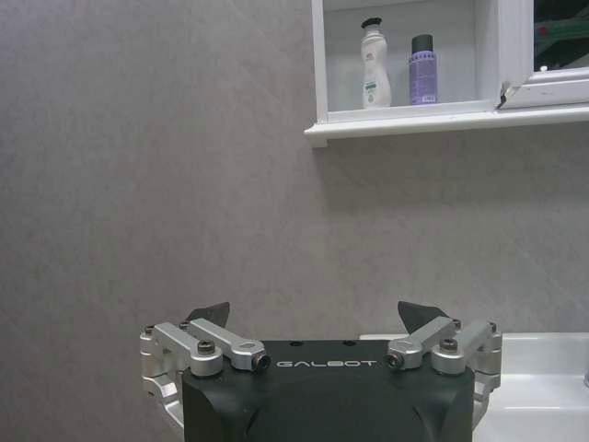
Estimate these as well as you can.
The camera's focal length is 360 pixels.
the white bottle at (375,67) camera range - 57.9 centimetres
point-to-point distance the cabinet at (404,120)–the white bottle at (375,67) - 10.3 centimetres
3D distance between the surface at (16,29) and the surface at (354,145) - 74.1 centimetres
